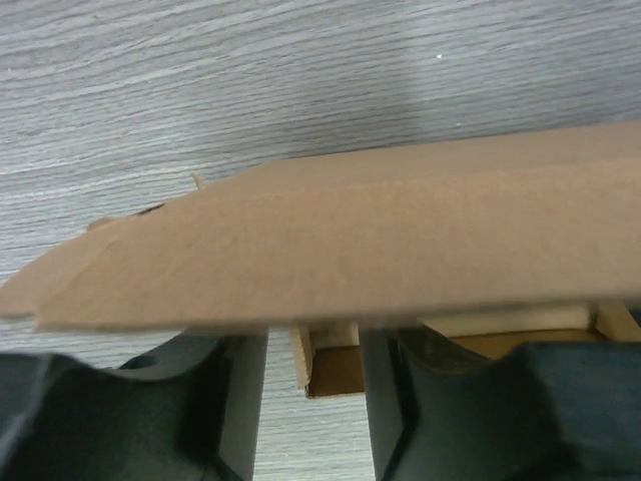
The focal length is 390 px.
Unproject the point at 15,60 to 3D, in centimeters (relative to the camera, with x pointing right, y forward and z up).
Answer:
(-12.2, 15.6, 7.3)

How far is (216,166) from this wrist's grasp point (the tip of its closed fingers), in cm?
6.4

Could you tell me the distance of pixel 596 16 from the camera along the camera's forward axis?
13.9 centimetres

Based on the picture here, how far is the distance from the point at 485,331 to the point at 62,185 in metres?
0.190

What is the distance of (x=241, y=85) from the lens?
0.499 feet

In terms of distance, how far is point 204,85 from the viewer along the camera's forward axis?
6.02 inches

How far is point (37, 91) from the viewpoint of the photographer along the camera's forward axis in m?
0.158

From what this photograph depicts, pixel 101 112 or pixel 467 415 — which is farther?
pixel 101 112

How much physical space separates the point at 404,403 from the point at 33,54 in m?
0.186

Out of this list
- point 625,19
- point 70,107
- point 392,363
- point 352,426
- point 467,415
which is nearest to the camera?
point 467,415

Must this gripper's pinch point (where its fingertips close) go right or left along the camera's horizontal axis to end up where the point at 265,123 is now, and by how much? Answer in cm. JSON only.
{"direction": "left", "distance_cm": 1.9}

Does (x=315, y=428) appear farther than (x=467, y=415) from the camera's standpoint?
Yes

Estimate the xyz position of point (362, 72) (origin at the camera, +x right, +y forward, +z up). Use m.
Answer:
(0.015, 0.148, 0.064)

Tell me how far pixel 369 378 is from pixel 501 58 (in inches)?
4.84

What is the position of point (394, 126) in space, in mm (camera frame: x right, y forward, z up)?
(28, 152, 45)

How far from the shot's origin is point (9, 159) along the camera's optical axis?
6.50 inches

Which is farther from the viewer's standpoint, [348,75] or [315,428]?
[315,428]

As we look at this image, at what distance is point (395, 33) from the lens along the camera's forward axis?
14.4 cm

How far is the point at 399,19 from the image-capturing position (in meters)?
0.143

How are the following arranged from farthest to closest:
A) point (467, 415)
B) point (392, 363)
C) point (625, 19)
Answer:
point (625, 19) → point (392, 363) → point (467, 415)

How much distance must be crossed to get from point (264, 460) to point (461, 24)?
208 mm

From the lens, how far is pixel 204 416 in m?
0.063

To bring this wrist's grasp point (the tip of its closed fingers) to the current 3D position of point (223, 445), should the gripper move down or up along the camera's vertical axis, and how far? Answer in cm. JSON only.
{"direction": "down", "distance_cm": 2.1}

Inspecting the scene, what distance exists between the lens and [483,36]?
142 millimetres

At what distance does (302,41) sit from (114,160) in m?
0.090

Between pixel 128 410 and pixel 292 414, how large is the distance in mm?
152

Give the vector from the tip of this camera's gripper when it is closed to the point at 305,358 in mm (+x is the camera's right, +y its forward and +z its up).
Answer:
(-3, 3, -26)
